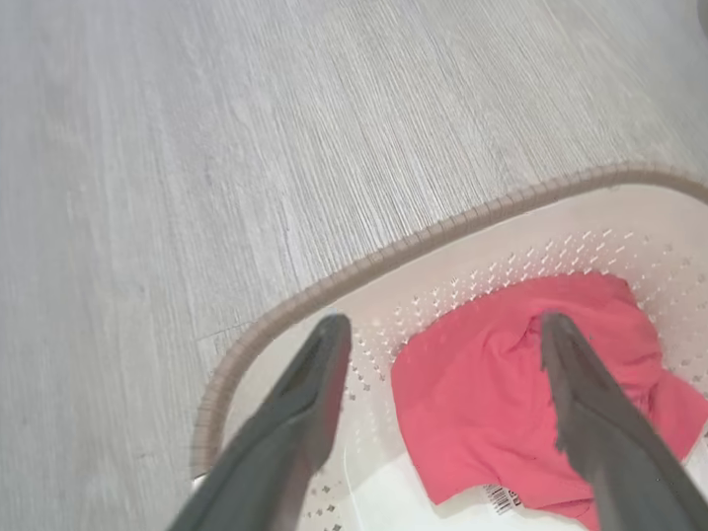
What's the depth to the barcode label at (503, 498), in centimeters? I'd estimate 30.4 cm.
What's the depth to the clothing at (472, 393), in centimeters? I'd estimate 28.4 cm.
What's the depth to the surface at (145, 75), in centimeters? I'd estimate 52.3 cm.
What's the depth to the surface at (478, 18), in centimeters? I'd estimate 49.2 cm.
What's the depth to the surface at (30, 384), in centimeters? I'd estimate 41.4 cm.
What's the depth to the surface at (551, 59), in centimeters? I'd estimate 45.6 cm.
